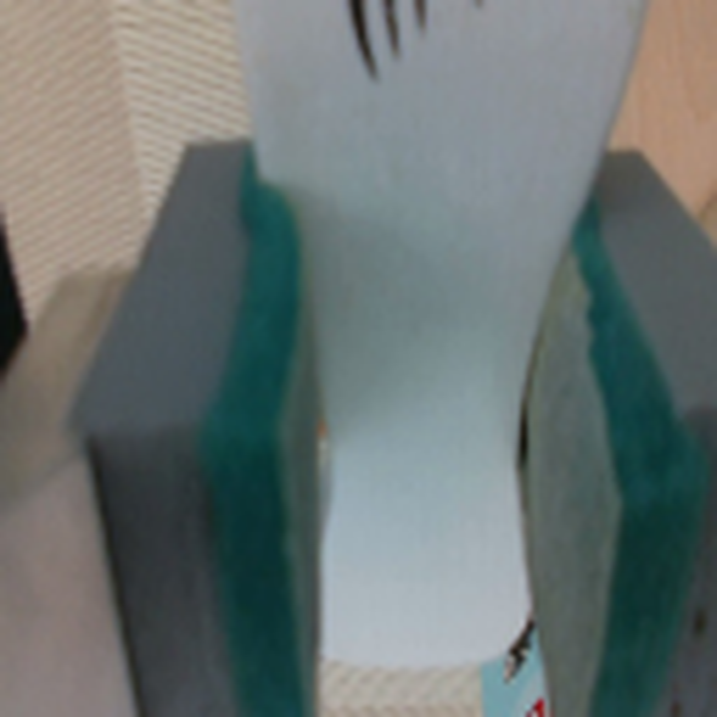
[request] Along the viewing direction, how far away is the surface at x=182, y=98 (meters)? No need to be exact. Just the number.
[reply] 0.19
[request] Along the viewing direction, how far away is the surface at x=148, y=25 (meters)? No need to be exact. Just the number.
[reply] 0.18
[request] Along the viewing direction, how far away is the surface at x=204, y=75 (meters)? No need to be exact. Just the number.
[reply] 0.18
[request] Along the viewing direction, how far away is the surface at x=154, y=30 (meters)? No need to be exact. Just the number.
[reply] 0.18
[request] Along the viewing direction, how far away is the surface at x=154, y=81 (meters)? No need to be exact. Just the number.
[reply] 0.19
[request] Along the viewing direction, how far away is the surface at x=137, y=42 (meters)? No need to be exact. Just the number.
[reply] 0.18
